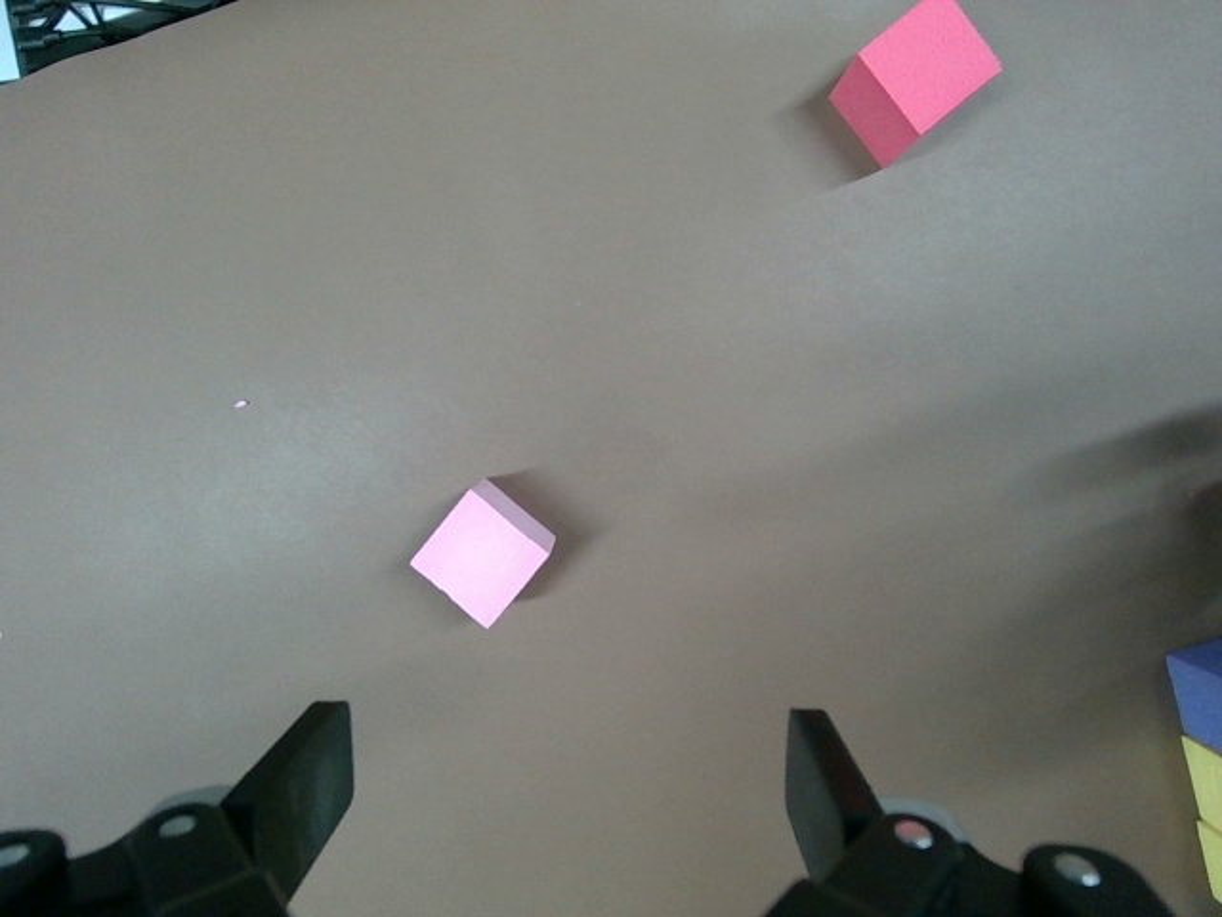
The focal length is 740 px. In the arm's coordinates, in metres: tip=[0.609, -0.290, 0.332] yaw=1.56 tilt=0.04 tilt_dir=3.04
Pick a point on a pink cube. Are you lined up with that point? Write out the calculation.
Pink cube: pixel (919, 71)
Spot straight below the gripper: (601, 533)
Offset right in the image: about 0.188 m
Offset up in the image: about 0.272 m
Image right, in the arm's axes = (cos(yaw), sin(yaw)) = (cos(1.56), sin(1.56)) = (0.011, 1.000)
Image up, in the arm's axes = (-sin(yaw), cos(yaw)) = (-1.000, 0.011)
Move = offset right * image right + offset up * image up = 0.188 * (0.011, 1.000) + 0.272 * (-1.000, 0.011) = (-0.270, 0.191) m
Goal = tip + move = (0.609, -0.290) + (-0.270, 0.191) = (0.339, -0.099) m
Distance to move = sqrt((-0.270)^2 + 0.191^2) = 0.331 m
Lined up (within 0.02 m)? 0.331 >= 0.02, so no
